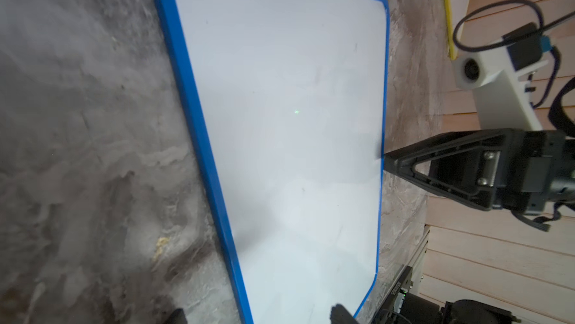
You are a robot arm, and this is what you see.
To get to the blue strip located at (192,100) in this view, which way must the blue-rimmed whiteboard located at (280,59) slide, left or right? left
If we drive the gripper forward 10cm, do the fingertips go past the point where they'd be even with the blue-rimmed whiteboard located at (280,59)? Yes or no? yes
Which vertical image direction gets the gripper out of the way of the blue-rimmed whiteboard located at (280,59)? down
